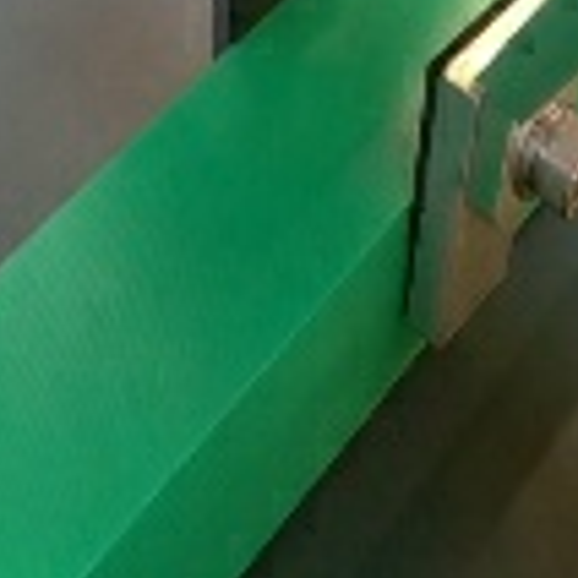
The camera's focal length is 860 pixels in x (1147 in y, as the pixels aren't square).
(1) If I'm looking through this camera, how far away is the green bar located at 166,373, in cm?
Solution: The green bar located at 166,373 sits about 10.9cm away.
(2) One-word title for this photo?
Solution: Clamped
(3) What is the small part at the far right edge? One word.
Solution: Bolt
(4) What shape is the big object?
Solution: It is a long, straight bar with flat sides and crisp edges.
